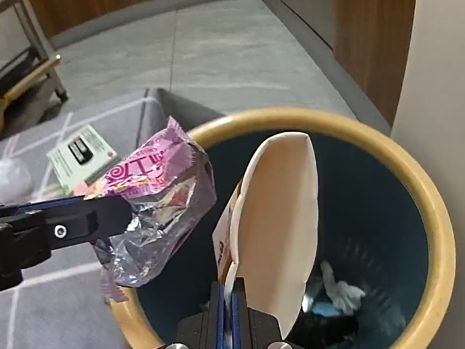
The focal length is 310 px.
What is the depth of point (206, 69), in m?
0.88
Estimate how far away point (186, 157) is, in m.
0.14
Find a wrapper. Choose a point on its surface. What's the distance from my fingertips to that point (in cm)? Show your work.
Where the fingertips would meet: pixel (231, 300), depth ≈ 12.9 cm
Wrapper: pixel (166, 181), depth ≈ 14.1 cm
Ahead = object depth − fingertip depth = 14.1 − 12.9 = 1.2 cm
Right of the fingertips ≈ -3.0 cm
Down from the fingertips ≈ -5.2 cm
Total distance = √(ahead² + right² + down²) = √(1.2² + (-3.0)² + (-5.2)²) = 6.1 cm
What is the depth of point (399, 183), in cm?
22.7
